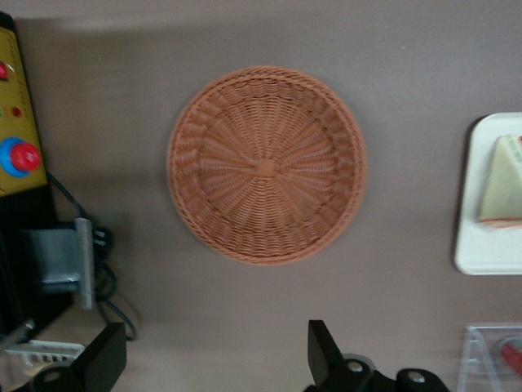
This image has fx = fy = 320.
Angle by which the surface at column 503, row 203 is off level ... 35 deg
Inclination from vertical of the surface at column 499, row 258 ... 89 deg
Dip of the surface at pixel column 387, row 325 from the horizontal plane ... 0 deg
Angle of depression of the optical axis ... 77 deg
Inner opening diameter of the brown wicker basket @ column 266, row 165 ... 27.2 centimetres
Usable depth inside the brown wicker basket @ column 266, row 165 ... 4.4 centimetres
